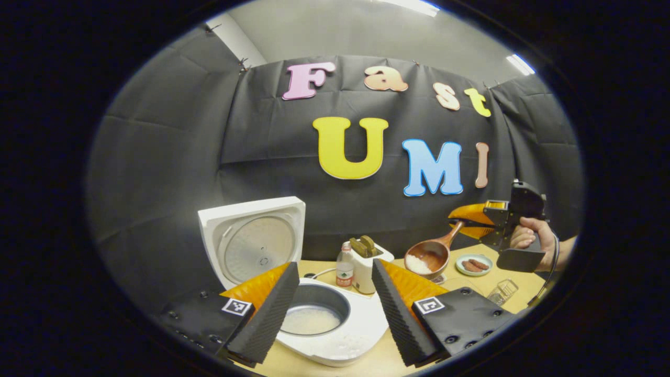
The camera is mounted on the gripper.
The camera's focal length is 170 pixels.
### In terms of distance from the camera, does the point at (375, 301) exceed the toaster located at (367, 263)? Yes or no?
No.

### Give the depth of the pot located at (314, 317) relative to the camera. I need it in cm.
Depth: 35.3 cm.

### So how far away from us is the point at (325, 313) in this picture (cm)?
It's roughly 37.0 cm from the lens.

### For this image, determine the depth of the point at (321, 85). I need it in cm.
Roughly 72.1 cm.

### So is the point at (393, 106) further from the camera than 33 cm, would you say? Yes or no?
Yes.

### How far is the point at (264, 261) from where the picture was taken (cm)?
Approximately 32.5 cm.

